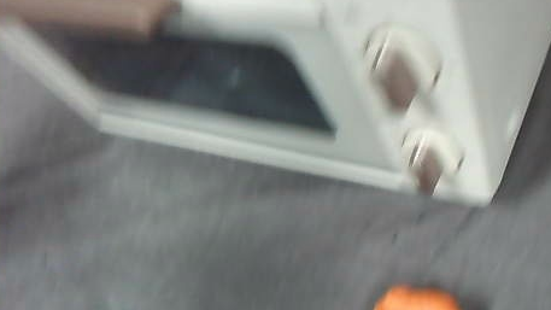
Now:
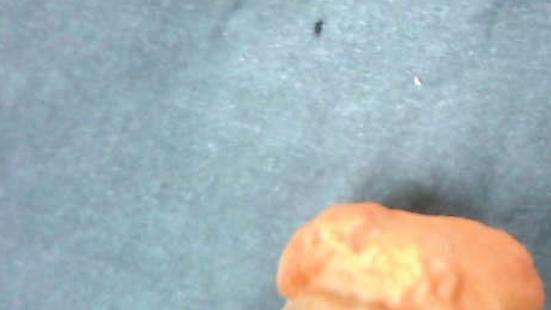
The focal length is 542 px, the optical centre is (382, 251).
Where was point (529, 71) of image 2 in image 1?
[472, 254]
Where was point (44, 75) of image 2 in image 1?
[293, 256]
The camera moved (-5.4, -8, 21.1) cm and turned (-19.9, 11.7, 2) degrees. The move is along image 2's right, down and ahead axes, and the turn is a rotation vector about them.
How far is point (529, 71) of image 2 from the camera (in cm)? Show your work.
Match in image 1: (472, 254)
Lens distortion: small
Without the rotation = (472, 254) rotated by (19.9, -11.7, -2) degrees = (358, 57)
Parallax in x = 358 - 529 = -171 px
Pixels from centre = 358 - 382 = -24 px
Depth = (focal length * move right - pixels from centre * move ahead) / parallax = (542 * (-5.4) - (-24) * 21.1) / (-171) = (-2926.8 - (-506.4)) / (-171) = -2420.4 / (-171) = 14.2 cm
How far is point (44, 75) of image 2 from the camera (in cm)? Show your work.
Match in image 1: (293, 256)
Lens distortion: small
Without the rotation = (293, 256) rotated by (19.9, -11.7, -2) degrees = (160, 60)
Parallax in x = 160 - 44 = 116 px
Pixels from centre = 160 - 382 = -222 px
Depth = (focal length * move right - pixels from centre * move ahead) / parallax = (542 * (-5.4) - (-222) * 21.1) / 116 = (-2926.8 - (-4684.2)) / 116 = 1757.4 / 116 = 15.2 cm
